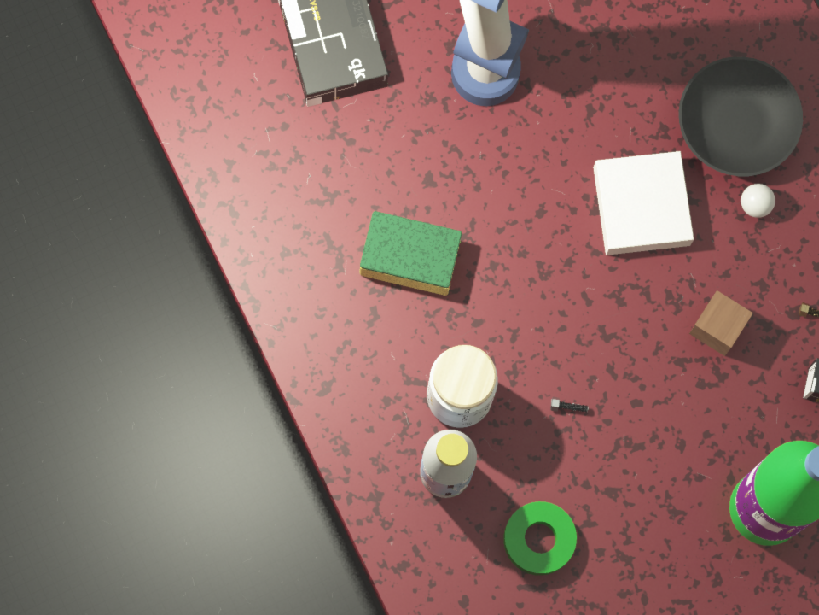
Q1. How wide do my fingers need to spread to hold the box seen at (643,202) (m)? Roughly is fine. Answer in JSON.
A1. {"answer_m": 0.1}

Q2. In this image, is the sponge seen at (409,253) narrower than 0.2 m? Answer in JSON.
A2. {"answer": true}

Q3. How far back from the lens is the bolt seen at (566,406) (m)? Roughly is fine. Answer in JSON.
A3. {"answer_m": 2.4}

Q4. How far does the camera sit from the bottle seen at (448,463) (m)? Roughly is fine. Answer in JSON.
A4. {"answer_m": 2.3}

